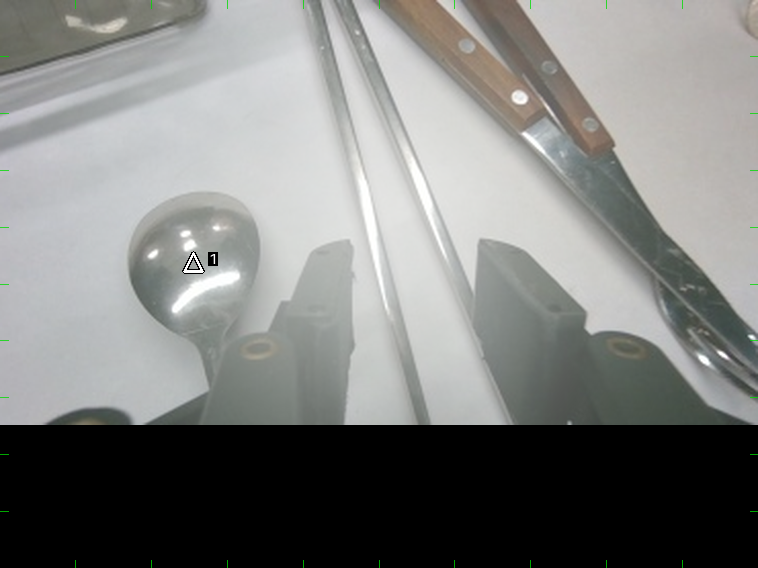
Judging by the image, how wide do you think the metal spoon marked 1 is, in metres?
0.038 m.
